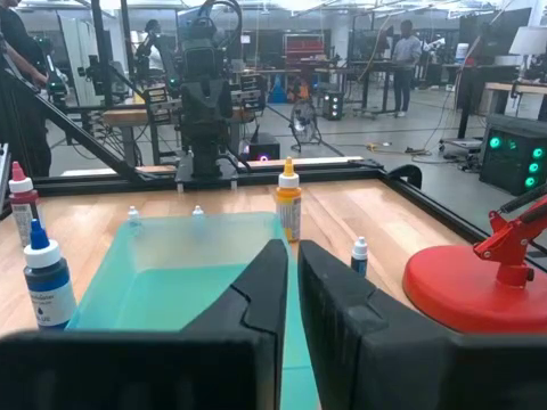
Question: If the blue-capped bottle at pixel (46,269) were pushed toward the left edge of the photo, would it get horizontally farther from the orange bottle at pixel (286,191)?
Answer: Yes

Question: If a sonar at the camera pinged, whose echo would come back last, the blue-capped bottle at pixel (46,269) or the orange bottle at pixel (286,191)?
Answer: The orange bottle

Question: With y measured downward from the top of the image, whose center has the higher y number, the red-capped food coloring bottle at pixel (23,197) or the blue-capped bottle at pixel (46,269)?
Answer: The blue-capped bottle

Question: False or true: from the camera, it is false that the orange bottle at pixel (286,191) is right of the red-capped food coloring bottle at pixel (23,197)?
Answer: False

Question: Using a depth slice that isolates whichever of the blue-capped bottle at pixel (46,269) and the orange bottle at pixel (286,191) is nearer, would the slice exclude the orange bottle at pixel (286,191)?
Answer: Yes

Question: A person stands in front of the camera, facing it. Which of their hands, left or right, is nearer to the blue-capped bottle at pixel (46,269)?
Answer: Right

